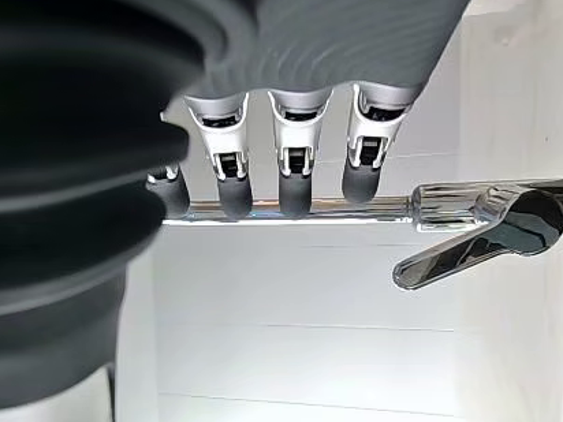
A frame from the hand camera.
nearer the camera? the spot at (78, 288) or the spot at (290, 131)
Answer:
The spot at (78, 288).
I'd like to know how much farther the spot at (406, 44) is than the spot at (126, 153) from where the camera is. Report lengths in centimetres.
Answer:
3cm.
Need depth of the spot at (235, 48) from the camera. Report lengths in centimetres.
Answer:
8cm.
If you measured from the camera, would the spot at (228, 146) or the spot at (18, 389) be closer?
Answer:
The spot at (18, 389).
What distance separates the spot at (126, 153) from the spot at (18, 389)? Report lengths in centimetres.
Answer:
4cm.
